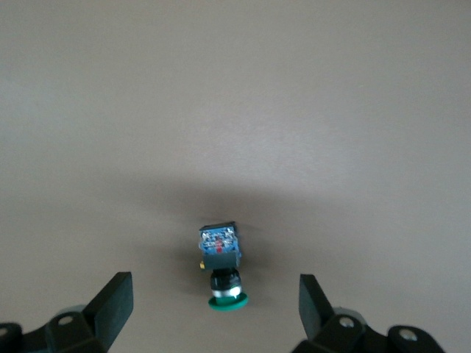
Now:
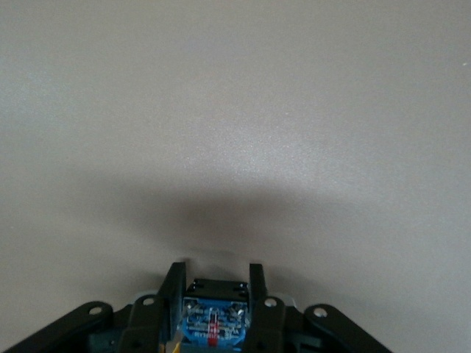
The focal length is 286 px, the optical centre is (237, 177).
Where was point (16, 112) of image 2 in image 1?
[98, 132]
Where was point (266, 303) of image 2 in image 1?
on the gripper
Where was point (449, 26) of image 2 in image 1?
[348, 63]
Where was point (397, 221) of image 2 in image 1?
[325, 179]
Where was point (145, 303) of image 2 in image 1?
on the gripper
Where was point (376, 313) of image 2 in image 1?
[317, 233]
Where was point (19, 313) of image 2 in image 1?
[112, 249]
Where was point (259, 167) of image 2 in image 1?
[244, 154]
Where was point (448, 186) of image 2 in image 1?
[354, 157]
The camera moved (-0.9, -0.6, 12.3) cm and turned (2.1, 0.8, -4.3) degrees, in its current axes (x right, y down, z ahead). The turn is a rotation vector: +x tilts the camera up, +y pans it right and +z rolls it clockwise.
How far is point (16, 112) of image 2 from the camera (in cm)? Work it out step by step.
Same point in image 1: (98, 132)
Lens distortion: small
With the camera's turn undone = (98, 132) rotated by (-2.1, -0.8, 4.3) degrees = (97, 132)
Parallax in x = 97 - 16 = 81 px
Pixels from centre = 97 - 237 = -140 px
Depth = (focal length · move right - pixels from centre · move ahead) / parallax = (286 · (-0.9) - (-140) · 12.3) / 81 = (-257.4 - (-1722)) / 81 = 1464.6 / 81 = 18.1 cm
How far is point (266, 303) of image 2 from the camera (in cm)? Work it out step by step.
Same point in image 1: it moves with the camera, so can't triangulate
Estimated depth ≈ 11.5 cm
